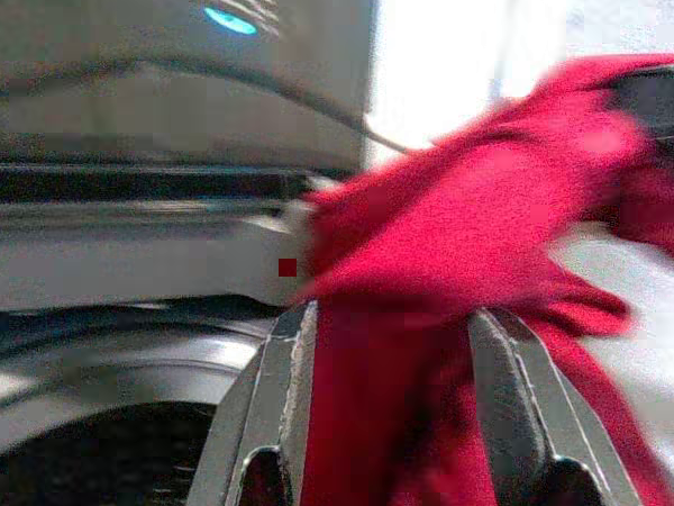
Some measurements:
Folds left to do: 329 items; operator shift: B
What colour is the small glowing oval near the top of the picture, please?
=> Light blue
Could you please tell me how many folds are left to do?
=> There are 329 items left to fold.
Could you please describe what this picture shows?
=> A gripper's two grey jaws are around a red cloth, beside a metallic grey machine with a round dark opening.
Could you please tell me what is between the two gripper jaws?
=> A red cloth
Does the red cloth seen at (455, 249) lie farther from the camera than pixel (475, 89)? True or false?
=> false
